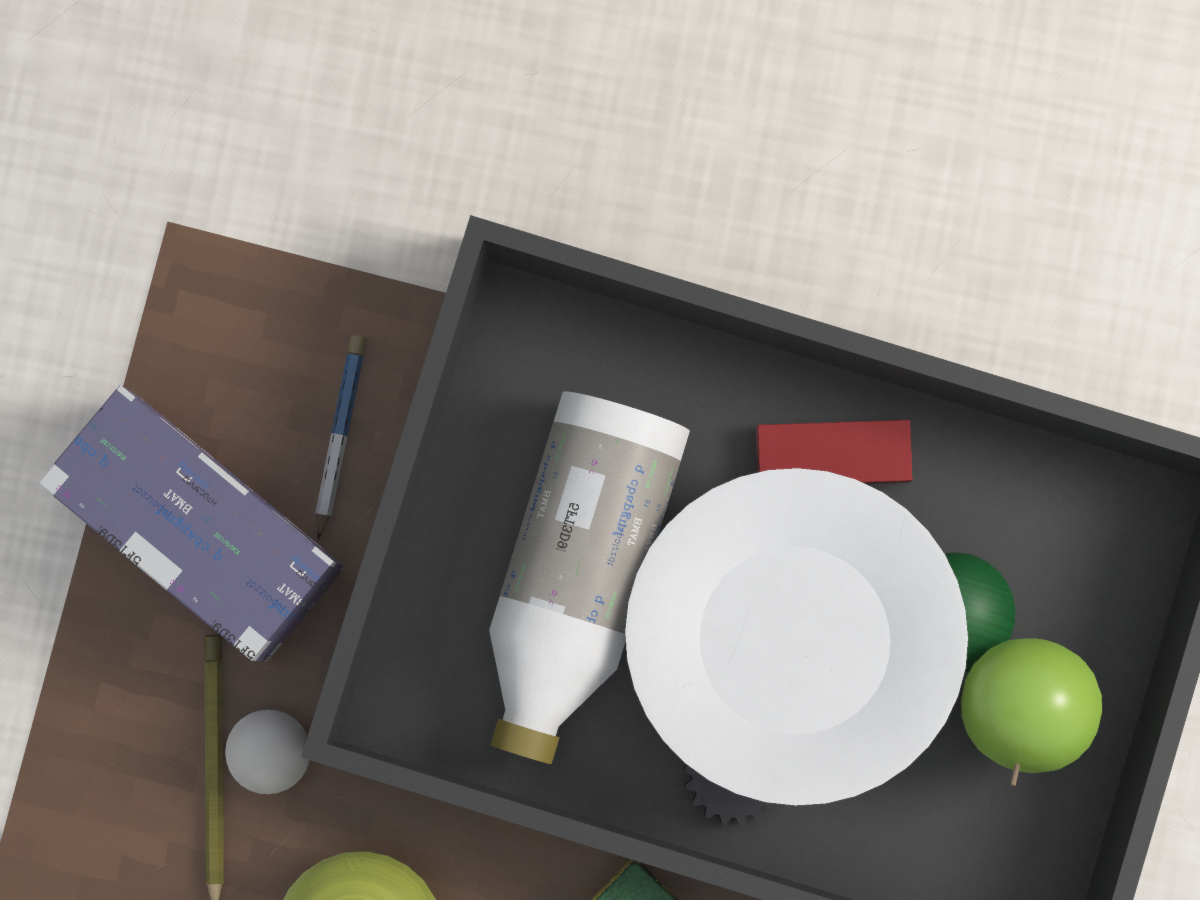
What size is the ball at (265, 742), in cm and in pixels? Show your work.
Physical size ≈ 3.9 cm
Edge pixels: (263, 710), (270, 793)
Size in the image = √((270 − 263)² + (793 − 710)²) = 83 px
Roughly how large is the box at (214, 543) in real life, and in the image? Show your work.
Physical size ≈ 13.3 cm
Edge pixels: (80, 432), (302, 617)
Size in the image = √((302 − 80)² + (617 − 432)²) = 289 px
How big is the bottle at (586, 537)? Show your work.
Physical size ≈ 16.8 cm
Edge pixels: (520, 754), (627, 406)
Size in the image = √((627 − 520)² + (754 − 406)²) = 364 px
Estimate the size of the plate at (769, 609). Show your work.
Physical size ≈ 15.6 cm
Edge pixels: (676, 516), (916, 756)
Size in the image = √((916 − 676)² + (756 − 516)²) = 339 px
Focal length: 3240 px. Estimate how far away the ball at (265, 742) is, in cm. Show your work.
Depth = focal length × physical size ÷ size in the image = 3240 × 3.9 ÷ 83 = 152.2 cm
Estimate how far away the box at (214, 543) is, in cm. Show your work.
Depth = focal length × physical size ÷ size in the image = 3240 × 13.3 ÷ 289 = 149.1 cm
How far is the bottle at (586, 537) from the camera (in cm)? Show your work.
Depth = focal length × physical size ÷ size in the image = 3240 × 16.8 ÷ 364 = 149.5 cm
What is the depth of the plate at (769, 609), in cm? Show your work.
Depth = focal length × physical size ÷ size in the image = 3240 × 15.6 ÷ 339 = 149.1 cm
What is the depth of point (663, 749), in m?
1.547
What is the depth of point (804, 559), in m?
1.512
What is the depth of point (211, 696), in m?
1.543
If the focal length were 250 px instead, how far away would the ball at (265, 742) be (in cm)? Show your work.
Depth = focal length × physical size ÷ size in the image = 250 × 3.9 ÷ 83 = 11.7 cm
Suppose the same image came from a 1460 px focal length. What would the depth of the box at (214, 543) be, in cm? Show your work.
Depth = focal length × physical size ÷ size in the image = 1460 × 13.3 ÷ 289 = 67.2 cm
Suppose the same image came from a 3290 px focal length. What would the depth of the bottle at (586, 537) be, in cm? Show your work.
Depth = focal length × physical size ÷ size in the image = 3290 × 16.8 ÷ 364 = 151.8 cm
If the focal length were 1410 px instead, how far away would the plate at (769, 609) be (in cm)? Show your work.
Depth = focal length × physical size ÷ size in the image = 1410 × 15.6 ÷ 339 = 64.9 cm
